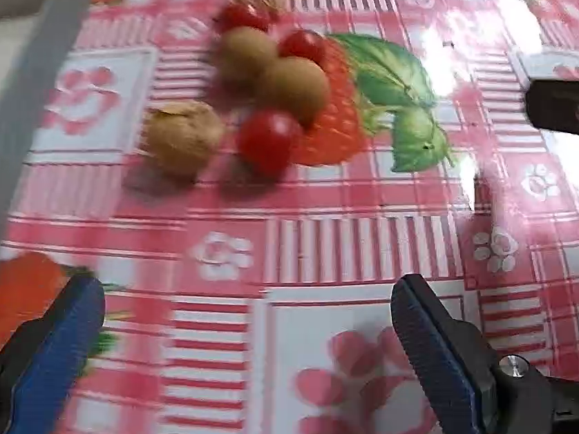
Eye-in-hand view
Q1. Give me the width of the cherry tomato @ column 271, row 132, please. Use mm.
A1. Approx. 20 millimeters.

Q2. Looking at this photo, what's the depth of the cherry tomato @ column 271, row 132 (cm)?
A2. Approx. 14.8 centimeters.

